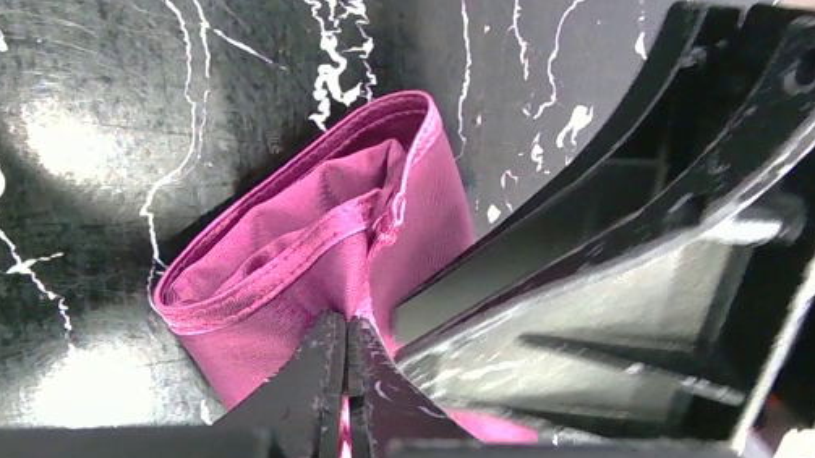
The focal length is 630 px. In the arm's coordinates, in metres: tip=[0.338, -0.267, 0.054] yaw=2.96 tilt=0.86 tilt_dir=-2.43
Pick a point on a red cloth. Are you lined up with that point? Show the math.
Red cloth: at (362, 219)
Where the gripper would land, going straight down: (264, 288)
Gap right in the picture ≈ 0.003 m
Gap up in the picture ≈ 0.027 m
Picture right, in the arm's axes = (cos(yaw), sin(yaw)) = (cos(2.96), sin(2.96)) = (-0.984, 0.181)
Picture up, in the arm's axes = (-sin(yaw), cos(yaw)) = (-0.181, -0.984)
Move = gap right × picture right + gap up × picture up = 0.003 × (-0.984, 0.181) + 0.027 × (-0.181, -0.984) = (-0.008, -0.026) m
New position = tip + move = (0.338, -0.267) + (-0.008, -0.026) = (0.330, -0.293) m
Length of the move = √((-0.008)² + (-0.026)²) = 0.027 m
Lined up (within 0.02 m)? 0.027 ≥ 0.02, so no
